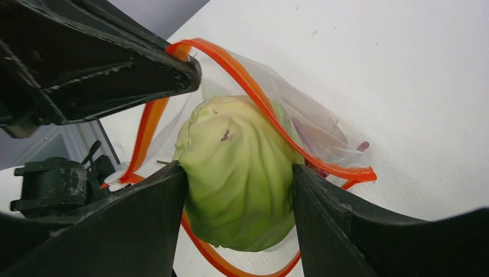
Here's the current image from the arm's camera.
the zip-top bag at (311, 123) along-axis offset from the gripper tips (inches): 6.9
the zip-top bag at (311, 123) left or right of hand: right
fingertip-to-pale green toy cabbage at (239, 178) distance (inches): 1.0
